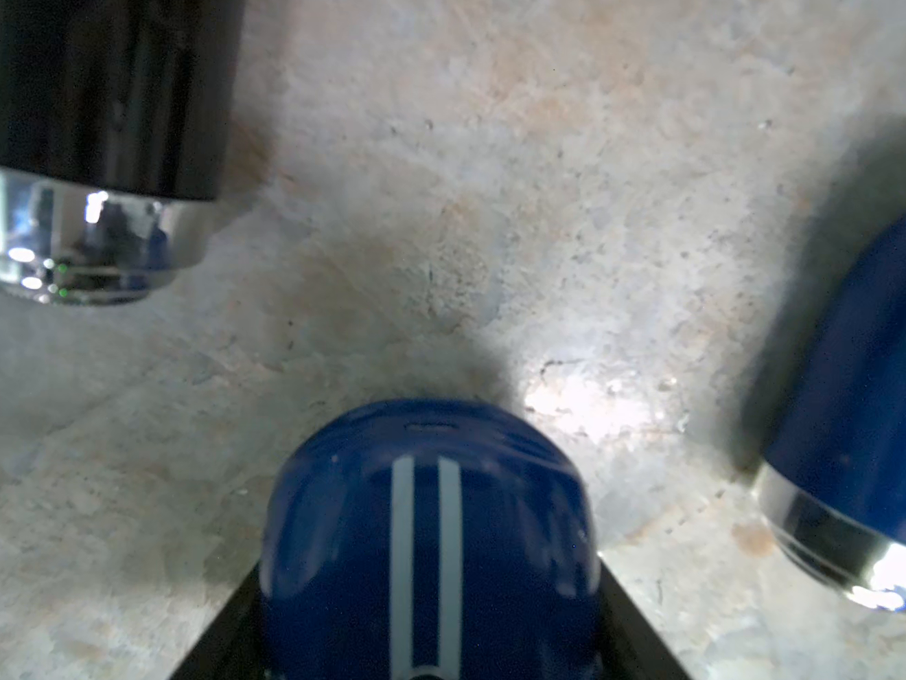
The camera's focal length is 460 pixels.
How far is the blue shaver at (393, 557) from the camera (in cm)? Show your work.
Actual span ≈ 5.3 cm
Edges: (261, 557), (596, 557)
Span in pixels = 596 - 261 = 335 px
Depth = focal length * actual span / span in pixels = 460 * 5.3 / 335 = 7.3 cm
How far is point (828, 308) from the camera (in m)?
0.10
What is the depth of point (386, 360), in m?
0.09
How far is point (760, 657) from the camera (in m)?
0.12
